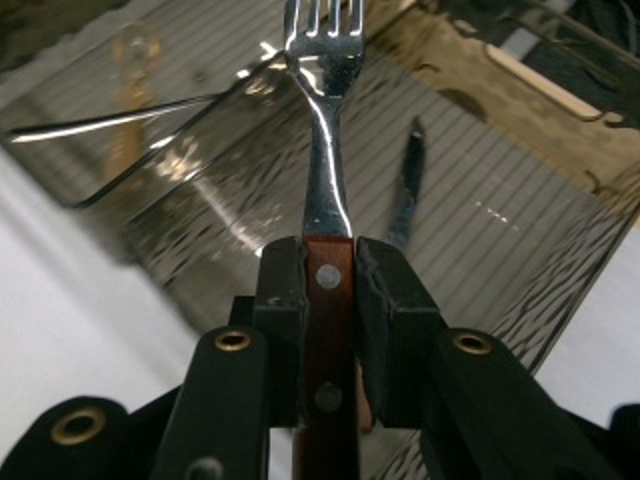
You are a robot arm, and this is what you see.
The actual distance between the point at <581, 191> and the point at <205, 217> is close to 9.6 in.
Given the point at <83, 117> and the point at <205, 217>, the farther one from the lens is the point at <83, 117>.
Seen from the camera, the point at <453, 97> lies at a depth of 12.6 in.
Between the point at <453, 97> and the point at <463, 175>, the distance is 2.6 in.
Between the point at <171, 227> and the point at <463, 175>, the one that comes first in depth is the point at <171, 227>.
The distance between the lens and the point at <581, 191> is 11.8 in.
